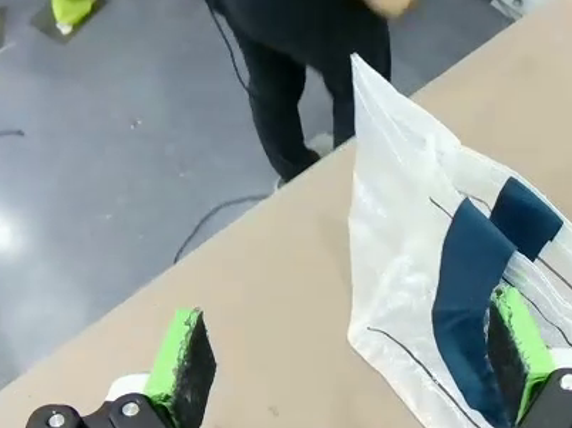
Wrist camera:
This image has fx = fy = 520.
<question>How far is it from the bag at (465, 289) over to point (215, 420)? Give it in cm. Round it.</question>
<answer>30</answer>
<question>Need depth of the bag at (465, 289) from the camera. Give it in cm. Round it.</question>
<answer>29</answer>
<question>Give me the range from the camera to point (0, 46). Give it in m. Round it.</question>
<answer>2.18</answer>
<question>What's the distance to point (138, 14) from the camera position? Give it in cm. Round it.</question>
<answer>206</answer>
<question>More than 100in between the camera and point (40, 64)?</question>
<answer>no</answer>
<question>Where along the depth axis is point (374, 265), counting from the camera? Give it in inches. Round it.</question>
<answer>18</answer>
